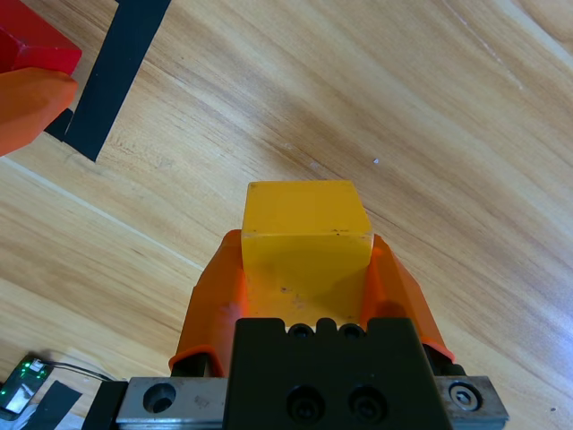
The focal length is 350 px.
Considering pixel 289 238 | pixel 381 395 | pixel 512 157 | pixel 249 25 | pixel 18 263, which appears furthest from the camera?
pixel 18 263

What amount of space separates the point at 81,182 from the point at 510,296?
0.951ft

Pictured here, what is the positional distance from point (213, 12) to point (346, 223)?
0.416 ft

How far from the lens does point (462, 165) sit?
7.81 inches

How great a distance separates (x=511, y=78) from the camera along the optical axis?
17.7 cm

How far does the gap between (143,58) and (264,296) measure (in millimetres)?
139

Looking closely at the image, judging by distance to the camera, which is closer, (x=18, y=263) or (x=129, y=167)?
(x=129, y=167)

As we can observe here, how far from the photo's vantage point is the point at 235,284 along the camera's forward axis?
10.7 centimetres

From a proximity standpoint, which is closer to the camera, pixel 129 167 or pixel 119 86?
pixel 119 86

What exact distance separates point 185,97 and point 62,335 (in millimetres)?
211

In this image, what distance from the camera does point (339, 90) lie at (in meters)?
0.18

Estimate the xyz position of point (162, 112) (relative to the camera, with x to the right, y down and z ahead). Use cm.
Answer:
(-6.7, -6.0, 18.9)

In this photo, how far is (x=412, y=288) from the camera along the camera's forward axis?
10.4 cm

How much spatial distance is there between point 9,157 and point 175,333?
0.16 meters

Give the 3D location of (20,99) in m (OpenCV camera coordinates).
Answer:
(-0.102, -0.047, 0.133)

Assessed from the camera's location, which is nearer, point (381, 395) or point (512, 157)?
point (381, 395)

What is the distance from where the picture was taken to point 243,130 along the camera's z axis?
19.3 centimetres

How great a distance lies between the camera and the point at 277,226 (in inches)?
4.45

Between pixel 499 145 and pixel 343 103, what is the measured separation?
90 millimetres

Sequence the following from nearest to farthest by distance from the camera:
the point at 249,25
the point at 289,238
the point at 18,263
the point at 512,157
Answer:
the point at 289,238
the point at 249,25
the point at 512,157
the point at 18,263

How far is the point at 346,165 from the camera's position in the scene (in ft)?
0.66

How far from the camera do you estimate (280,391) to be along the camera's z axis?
2.53 inches

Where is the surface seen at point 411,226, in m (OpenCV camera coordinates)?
(0.077, 0.002, 0.217)
